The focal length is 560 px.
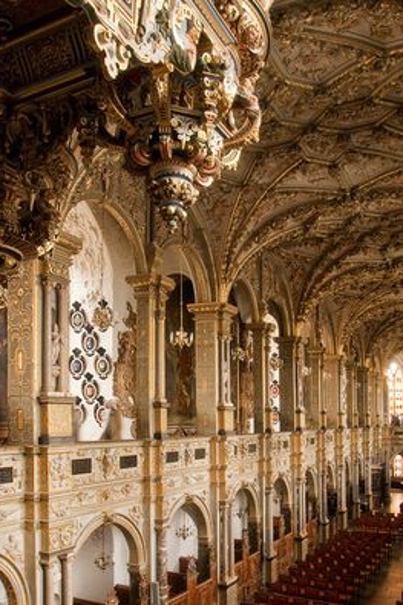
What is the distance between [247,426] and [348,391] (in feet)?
51.3

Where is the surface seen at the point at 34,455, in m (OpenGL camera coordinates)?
(-2.75, -2.54, -9.00)

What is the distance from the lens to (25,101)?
3701 millimetres

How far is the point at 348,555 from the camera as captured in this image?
19077mm

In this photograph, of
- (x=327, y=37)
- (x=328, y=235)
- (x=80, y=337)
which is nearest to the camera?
(x=327, y=37)

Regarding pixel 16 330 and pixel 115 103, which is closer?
pixel 115 103

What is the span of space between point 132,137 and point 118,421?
10224 millimetres

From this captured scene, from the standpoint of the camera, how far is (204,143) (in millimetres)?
3218

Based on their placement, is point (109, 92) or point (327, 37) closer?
point (109, 92)

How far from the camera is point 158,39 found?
273 centimetres

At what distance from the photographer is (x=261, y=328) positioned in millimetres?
18852

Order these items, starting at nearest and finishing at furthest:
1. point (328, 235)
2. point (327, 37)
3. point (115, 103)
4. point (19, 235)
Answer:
point (115, 103) < point (19, 235) < point (327, 37) < point (328, 235)

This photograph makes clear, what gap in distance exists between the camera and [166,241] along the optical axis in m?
13.0

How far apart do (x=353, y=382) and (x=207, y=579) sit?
70.8 ft

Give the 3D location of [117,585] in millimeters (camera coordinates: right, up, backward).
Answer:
(-2101, -7049, -13117)

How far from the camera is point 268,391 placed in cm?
1889

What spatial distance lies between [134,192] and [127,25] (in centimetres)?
1028

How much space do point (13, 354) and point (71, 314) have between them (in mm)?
2296

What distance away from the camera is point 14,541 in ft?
28.2

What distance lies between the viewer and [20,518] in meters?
8.76

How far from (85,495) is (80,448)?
93 centimetres

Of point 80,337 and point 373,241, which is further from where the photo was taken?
point 373,241

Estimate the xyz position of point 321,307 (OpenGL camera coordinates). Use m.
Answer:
(5.84, -0.30, -27.09)
